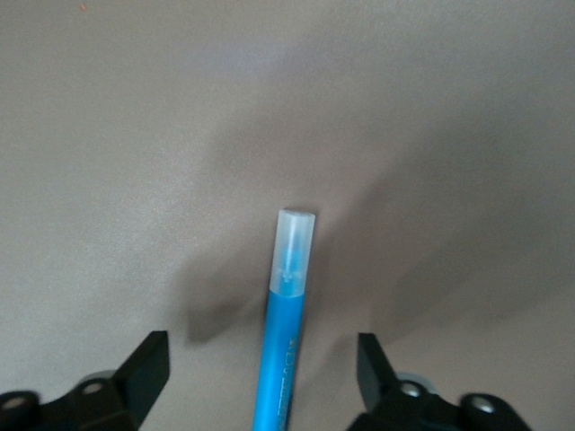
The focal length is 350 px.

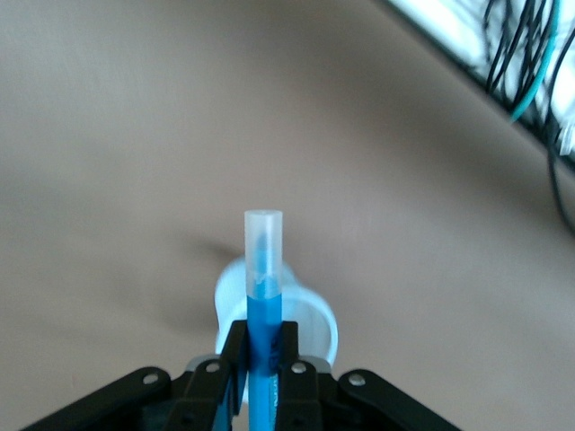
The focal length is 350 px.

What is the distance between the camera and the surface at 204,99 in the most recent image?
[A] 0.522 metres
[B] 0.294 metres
B
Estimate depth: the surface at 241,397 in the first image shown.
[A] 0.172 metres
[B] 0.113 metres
A
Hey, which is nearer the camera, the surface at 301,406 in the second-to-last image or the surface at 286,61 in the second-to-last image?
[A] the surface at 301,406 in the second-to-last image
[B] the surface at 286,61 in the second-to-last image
B
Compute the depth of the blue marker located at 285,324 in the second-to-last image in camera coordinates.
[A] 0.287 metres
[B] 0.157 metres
B
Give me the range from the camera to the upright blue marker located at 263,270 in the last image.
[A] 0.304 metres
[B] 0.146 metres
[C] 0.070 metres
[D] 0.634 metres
B
